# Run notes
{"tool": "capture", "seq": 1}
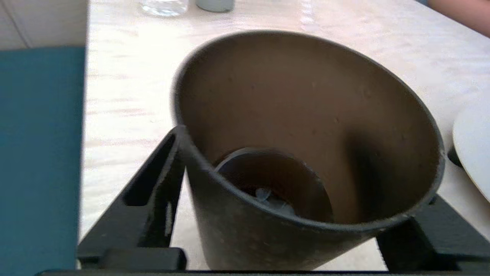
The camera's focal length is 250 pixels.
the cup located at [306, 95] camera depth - 9 centimetres
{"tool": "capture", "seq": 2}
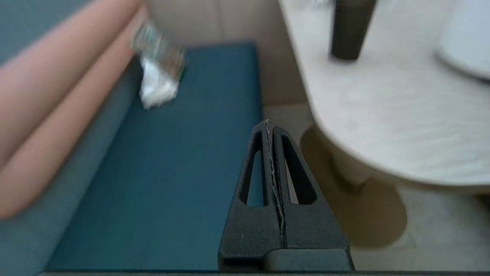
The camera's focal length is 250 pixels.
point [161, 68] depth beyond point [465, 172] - 64 centimetres
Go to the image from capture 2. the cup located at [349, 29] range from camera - 45 centimetres
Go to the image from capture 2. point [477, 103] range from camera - 38 centimetres
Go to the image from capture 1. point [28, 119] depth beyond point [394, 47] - 17 centimetres
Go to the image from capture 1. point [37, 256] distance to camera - 37 centimetres
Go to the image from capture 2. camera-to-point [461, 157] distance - 31 centimetres
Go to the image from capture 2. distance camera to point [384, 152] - 32 centimetres
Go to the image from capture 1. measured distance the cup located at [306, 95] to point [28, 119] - 67 centimetres
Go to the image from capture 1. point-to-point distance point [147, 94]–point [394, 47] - 36 centimetres
